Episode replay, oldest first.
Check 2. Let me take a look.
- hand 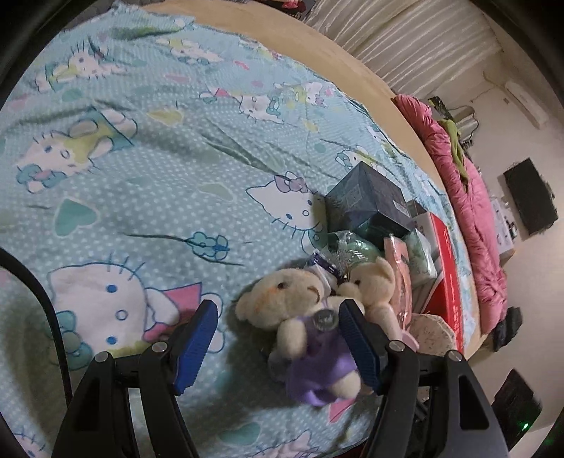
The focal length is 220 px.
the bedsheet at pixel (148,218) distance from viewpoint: 0.120 metres.
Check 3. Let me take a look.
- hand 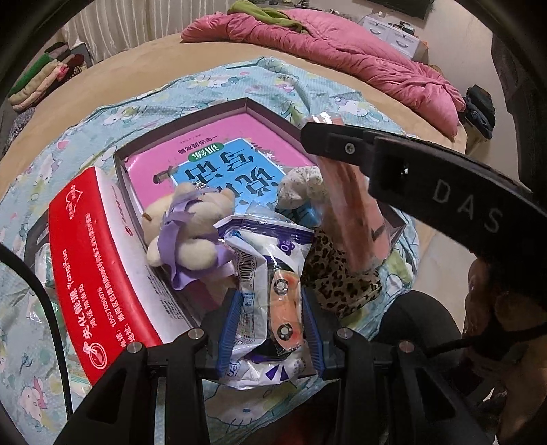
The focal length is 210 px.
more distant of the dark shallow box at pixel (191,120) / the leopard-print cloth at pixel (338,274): The dark shallow box.
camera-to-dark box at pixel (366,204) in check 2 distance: 0.187 metres.
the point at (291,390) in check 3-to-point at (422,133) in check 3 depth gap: 0.220 metres.
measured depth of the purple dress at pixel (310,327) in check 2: 0.115 metres.
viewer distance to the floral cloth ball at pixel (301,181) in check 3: 0.165 metres.
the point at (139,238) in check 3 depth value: 0.155 metres.
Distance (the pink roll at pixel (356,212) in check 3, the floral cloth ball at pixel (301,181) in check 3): 0.072 metres.
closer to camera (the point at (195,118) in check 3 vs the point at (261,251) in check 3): The point at (261,251) in check 3.
